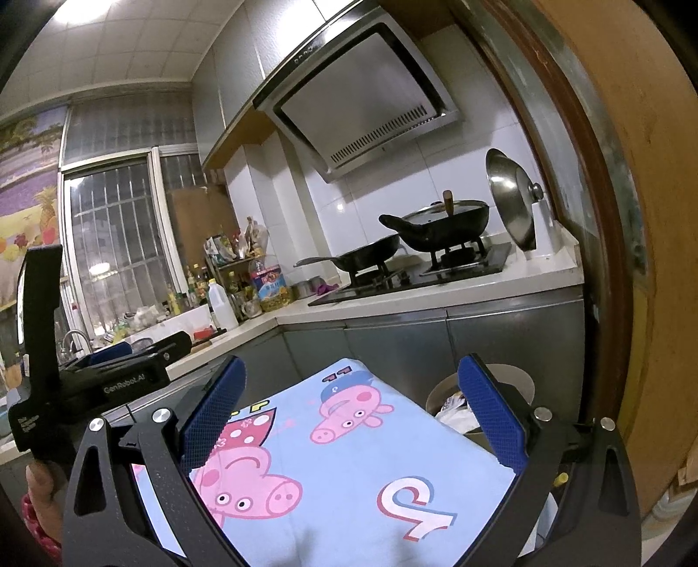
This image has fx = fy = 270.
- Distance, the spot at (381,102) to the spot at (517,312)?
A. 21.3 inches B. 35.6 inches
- B.
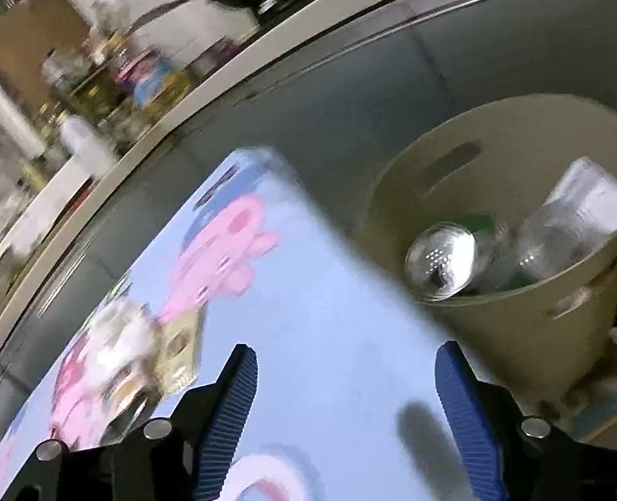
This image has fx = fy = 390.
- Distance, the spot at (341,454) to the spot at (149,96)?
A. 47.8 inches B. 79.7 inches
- A.
